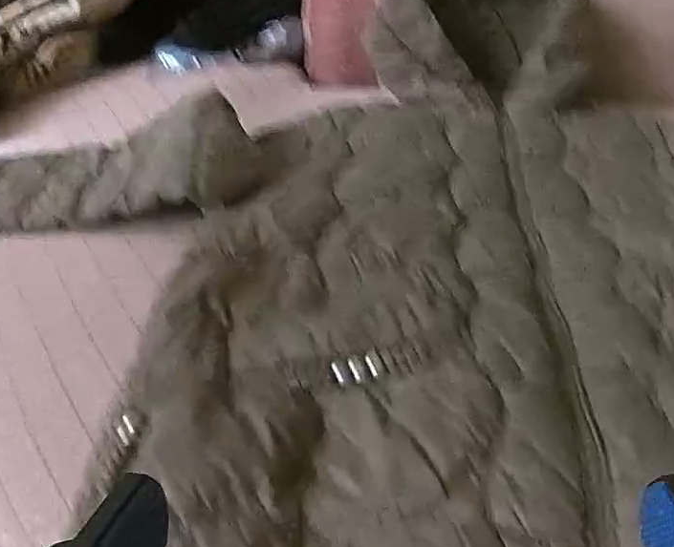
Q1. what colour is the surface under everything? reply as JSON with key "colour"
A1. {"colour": "pink"}

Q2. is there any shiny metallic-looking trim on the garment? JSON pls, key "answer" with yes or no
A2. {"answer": "yes"}

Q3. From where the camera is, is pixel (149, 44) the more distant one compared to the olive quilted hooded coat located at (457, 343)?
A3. yes

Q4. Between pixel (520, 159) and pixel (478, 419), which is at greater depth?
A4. pixel (520, 159)

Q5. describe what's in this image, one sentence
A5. A quilted olive-brown jacket lies spread out on a pale pink lined surface, with a reddish object and some dark and patterned items behind it and gripper tips at the lower corners.

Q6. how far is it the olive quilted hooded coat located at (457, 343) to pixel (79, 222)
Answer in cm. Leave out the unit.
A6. 38.0

